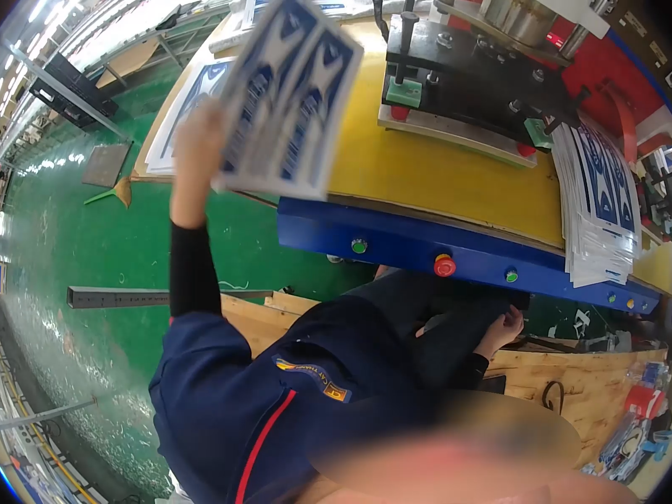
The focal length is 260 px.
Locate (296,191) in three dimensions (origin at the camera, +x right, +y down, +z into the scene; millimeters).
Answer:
(-64, -99, 411)

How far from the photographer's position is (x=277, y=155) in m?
0.384

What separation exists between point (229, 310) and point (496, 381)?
0.798 meters

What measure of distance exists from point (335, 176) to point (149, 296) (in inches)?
17.13

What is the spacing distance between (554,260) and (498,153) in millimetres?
255

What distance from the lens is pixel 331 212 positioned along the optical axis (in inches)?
17.25

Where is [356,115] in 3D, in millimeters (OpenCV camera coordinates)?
(37, -240, 408)

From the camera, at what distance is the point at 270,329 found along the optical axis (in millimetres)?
664

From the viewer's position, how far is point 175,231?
29.3 centimetres

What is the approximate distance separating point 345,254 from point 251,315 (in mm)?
359

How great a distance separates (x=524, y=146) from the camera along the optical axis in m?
0.324

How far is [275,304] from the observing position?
4.018ft

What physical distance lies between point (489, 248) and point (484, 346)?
0.740 feet

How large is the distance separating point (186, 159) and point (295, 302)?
1.020m

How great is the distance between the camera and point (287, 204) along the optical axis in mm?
447

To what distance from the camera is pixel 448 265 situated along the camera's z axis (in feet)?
1.383

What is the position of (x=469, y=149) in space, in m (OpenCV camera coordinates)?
(0.229, -0.177, 0.377)

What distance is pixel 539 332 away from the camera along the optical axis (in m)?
1.254
